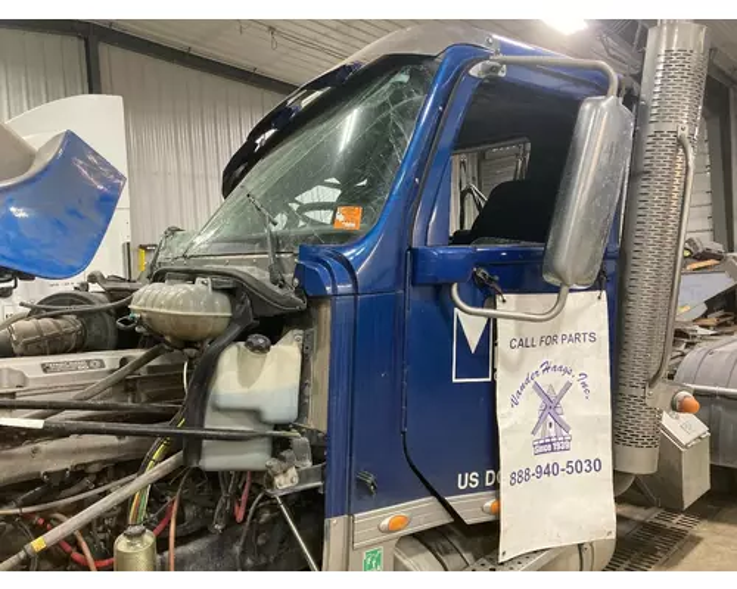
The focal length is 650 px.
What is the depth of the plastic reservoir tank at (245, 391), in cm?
176.5
